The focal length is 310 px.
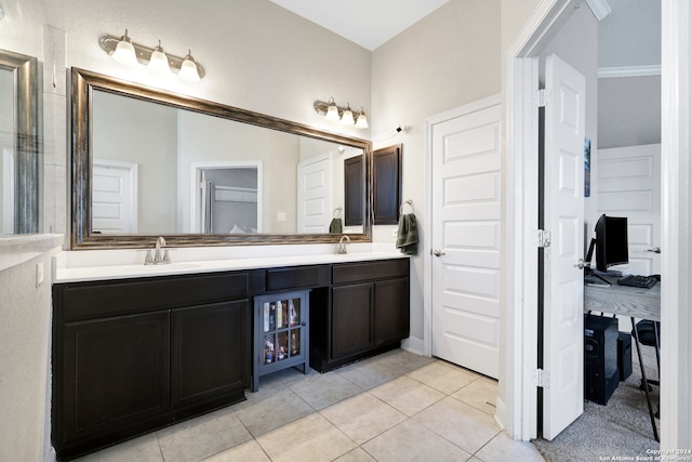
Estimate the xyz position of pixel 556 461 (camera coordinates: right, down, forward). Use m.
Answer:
(1.06, 1.16, 1.56)

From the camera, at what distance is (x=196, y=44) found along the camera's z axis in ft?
7.73

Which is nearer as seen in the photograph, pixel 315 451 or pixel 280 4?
pixel 315 451

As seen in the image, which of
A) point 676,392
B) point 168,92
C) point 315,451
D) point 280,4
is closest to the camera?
point 676,392

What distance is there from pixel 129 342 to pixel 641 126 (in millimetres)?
5349

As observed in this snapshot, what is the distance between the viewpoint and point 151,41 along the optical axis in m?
2.18

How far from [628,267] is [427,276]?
2912 mm

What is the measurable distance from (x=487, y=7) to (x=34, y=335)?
134 inches

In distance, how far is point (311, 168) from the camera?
10.1 feet

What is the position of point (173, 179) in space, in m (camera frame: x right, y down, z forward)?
(-1.28, -0.38, 2.29)

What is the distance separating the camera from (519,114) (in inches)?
67.4

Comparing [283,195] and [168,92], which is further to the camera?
[283,195]

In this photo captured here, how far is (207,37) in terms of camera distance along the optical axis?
2.40 meters

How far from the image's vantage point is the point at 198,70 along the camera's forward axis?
2.34 meters

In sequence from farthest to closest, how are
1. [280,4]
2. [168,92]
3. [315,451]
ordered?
[280,4], [168,92], [315,451]

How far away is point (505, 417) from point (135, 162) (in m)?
2.87

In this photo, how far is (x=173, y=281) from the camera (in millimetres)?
1802

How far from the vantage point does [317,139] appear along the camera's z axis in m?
3.11

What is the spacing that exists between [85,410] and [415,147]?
3029 mm

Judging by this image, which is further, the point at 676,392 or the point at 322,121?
the point at 322,121

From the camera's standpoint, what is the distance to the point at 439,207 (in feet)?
9.37

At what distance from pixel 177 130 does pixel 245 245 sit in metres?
1.02

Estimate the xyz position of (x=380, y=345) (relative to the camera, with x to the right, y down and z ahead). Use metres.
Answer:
(0.32, 1.06, 2.87)
